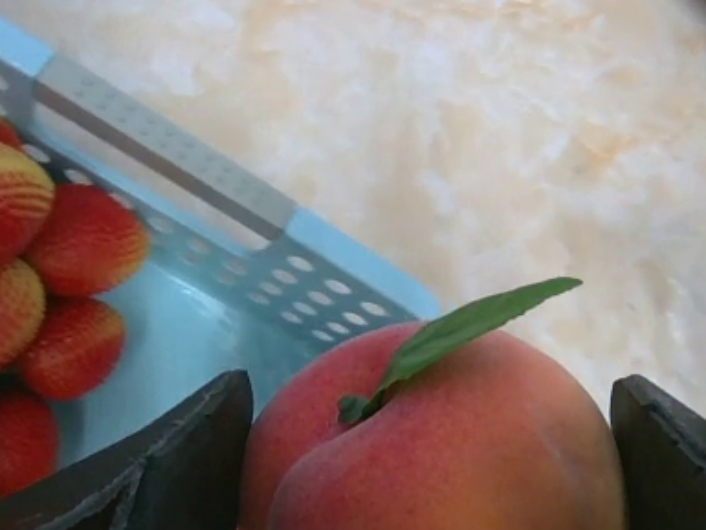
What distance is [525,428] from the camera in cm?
10.8

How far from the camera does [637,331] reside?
38.6 centimetres

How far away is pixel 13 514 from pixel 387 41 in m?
0.317

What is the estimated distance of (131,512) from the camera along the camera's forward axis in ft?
0.298

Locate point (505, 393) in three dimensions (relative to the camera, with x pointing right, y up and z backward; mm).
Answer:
(24, -21, -113)

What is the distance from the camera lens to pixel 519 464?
0.340ft

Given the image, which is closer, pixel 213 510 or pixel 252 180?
pixel 213 510

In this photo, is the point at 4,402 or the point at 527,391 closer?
the point at 527,391

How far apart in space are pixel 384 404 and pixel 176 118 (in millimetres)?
222

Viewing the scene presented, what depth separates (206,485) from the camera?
119 mm

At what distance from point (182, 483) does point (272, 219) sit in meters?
0.126

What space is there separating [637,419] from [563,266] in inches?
10.33

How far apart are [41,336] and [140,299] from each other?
5.7 cm

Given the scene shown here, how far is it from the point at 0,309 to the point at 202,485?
0.391 feet

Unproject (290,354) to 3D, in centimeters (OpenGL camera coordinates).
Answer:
(-2.5, -3.8, -30.2)

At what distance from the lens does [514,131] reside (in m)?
0.383

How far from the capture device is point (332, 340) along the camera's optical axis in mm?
286

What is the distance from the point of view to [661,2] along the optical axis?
1.502ft

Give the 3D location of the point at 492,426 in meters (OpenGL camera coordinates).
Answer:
(0.021, -0.025, -0.107)

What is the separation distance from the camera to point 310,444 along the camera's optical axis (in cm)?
12.2

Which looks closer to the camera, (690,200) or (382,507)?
(382,507)

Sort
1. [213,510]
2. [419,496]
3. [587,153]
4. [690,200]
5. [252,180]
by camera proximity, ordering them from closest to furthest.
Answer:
1. [419,496]
2. [213,510]
3. [252,180]
4. [587,153]
5. [690,200]

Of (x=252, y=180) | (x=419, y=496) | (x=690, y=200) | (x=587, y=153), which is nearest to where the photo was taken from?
(x=419, y=496)
